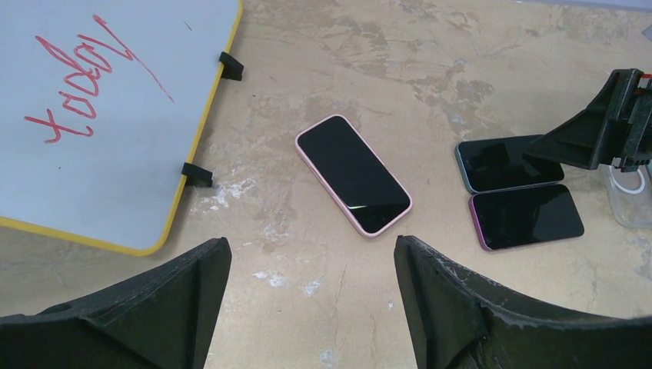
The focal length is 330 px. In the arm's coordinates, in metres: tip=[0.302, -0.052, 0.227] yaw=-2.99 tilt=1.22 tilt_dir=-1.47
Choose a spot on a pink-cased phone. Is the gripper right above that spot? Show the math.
Pink-cased phone: pixel (367, 234)
Where the gripper would land: (295, 288)
Gap right in the picture ≈ 0.076 m
Gap up in the picture ≈ 0.056 m
Picture right, in the arm's axes = (cos(yaw), sin(yaw)) = (cos(-2.99), sin(-2.99)) = (-0.989, -0.151)
Picture up, in the arm's axes = (-sin(yaw), cos(yaw)) = (0.151, -0.989)
Move = gap right × picture right + gap up × picture up = 0.076 × (-0.989, -0.151) + 0.056 × (0.151, -0.989) = (-0.067, -0.067) m
Goal = tip + move = (0.302, -0.052) + (-0.067, -0.067) = (0.235, -0.119) m
Distance to move = √((-0.067)² + (-0.067)²) = 0.095 m
Lined up (within 0.02 m)? 0.095 ≥ 0.02, so no
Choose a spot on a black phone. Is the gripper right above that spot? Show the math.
Black phone: pixel (497, 168)
Where the gripper would land: (295, 288)
Gap right in the picture ≈ 0.251 m
Gap up in the picture ≈ 0.149 m
Picture right, in the arm's axes = (cos(yaw), sin(yaw)) = (cos(-2.99), sin(-2.99)) = (-0.989, -0.151)
Picture up, in the arm's axes = (-sin(yaw), cos(yaw)) = (0.151, -0.989)
Move = gap right × picture right + gap up × picture up = 0.251 × (-0.989, -0.151) + 0.149 × (0.151, -0.989) = (-0.226, -0.185) m
Goal = tip + move = (0.302, -0.052) + (-0.226, -0.185) = (0.076, -0.237) m
Distance to move = √((-0.226)² + (-0.185)²) = 0.292 m
Lined up (within 0.02 m)? 0.292 ≥ 0.02, so no
